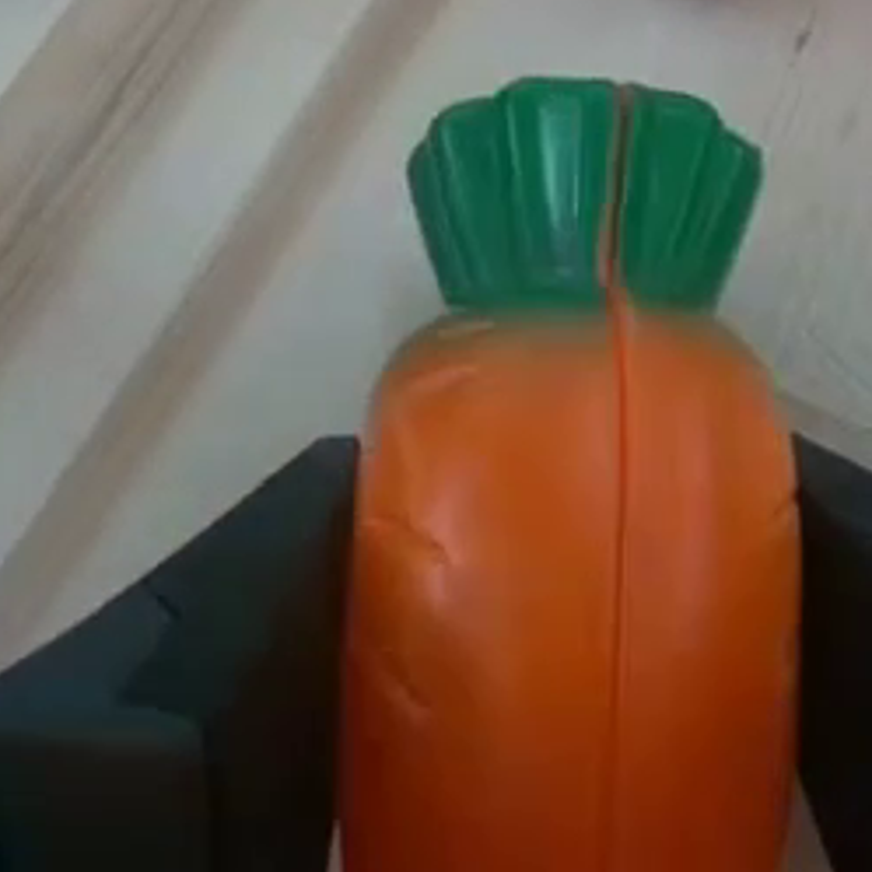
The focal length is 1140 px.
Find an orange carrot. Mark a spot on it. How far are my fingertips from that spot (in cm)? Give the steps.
Where the fingertips would meet: at (553, 474), depth ≈ 10.9 cm
Orange carrot: at (572, 530), depth ≈ 7.8 cm
Ahead = object depth − fingertip depth = 7.8 − 10.9 = -3.1 cm
Right of the fingertips ≈ -0.2 cm
Down from the fingertips ≈ -0.1 cm
Total distance = √(ahead² + right² + down²) = √((-3.1)² + (-0.2)² + (-0.1)²) = 3.1 cm
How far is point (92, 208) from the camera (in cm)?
14.7
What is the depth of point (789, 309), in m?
0.120
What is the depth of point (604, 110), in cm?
9.6
